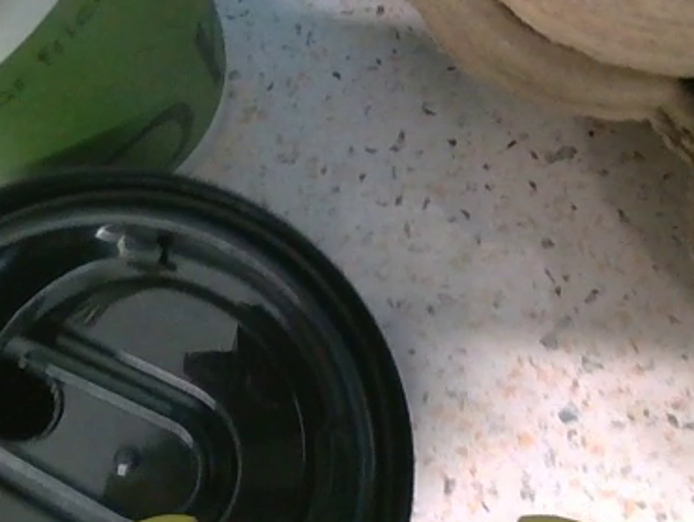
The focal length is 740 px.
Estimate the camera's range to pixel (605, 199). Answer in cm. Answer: 17.2 cm
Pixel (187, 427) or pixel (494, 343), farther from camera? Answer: Pixel (494, 343)
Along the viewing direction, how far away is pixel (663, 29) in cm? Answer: 9.9 cm
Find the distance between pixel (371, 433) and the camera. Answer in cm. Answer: 10.9 cm
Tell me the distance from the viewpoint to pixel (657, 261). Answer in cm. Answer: 16.9 cm
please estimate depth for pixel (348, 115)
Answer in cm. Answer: 18.0 cm
